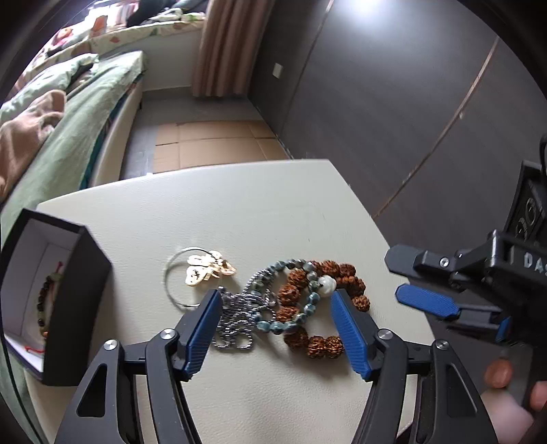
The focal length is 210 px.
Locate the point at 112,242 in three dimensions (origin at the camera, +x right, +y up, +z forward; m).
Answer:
(-0.152, -0.004, 0.155)

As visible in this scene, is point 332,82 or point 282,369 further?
point 332,82

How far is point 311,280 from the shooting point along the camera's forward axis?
0.16 metres

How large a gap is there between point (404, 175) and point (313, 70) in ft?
2.11

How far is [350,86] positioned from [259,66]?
93.2cm

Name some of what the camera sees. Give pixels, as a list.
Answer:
- bead bracelet [42, 299]

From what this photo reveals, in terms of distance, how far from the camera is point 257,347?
5.77 inches

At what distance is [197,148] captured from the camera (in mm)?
926

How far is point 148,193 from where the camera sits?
194 millimetres

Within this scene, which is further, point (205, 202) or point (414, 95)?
point (414, 95)

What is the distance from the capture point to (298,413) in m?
0.12

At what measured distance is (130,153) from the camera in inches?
31.62

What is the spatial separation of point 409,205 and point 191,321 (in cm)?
62.0

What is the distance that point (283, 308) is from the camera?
0.507 ft

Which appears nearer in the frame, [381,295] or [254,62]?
[381,295]

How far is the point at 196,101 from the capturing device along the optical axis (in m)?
1.21

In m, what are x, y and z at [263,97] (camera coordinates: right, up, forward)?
(-0.077, 0.935, 1.177)

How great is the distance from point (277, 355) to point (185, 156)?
96.5cm
